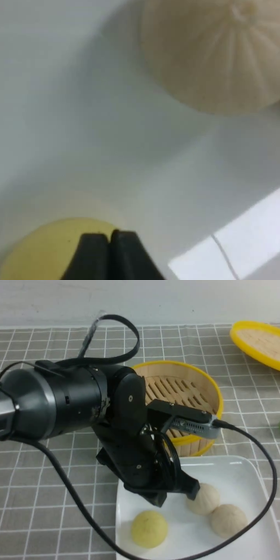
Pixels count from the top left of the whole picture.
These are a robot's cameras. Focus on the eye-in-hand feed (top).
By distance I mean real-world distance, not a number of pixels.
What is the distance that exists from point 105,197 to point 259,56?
0.235 feet

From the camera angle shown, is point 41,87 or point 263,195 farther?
point 263,195

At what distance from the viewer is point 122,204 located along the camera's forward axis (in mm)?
178

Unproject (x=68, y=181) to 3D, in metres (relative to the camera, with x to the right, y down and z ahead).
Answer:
(-0.025, 0.014, 0.171)

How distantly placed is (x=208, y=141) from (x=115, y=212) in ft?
0.139

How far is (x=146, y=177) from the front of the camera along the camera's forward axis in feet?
0.589

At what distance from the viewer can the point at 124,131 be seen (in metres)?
0.174

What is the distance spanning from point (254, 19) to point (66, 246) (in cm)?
8.9

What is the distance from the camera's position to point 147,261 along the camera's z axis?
9.9 cm

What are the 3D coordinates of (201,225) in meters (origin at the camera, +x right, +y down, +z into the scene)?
(0.023, 0.032, 0.190)

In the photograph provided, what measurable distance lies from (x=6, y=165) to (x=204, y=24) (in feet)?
0.257

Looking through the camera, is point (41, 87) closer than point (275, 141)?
Yes

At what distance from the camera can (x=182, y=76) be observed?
0.149m

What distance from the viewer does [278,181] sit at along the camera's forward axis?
0.196 meters

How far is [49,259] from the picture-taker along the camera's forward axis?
0.156 metres

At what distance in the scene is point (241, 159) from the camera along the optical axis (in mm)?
190

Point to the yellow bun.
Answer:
[39, 270]
